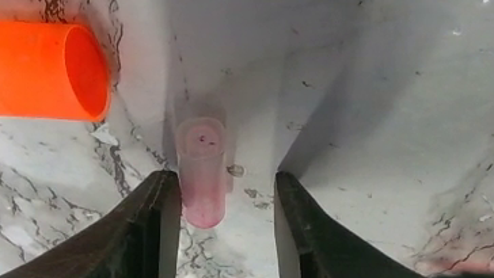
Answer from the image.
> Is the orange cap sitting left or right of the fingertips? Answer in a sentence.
To reach the orange cap, the hand has to go left.
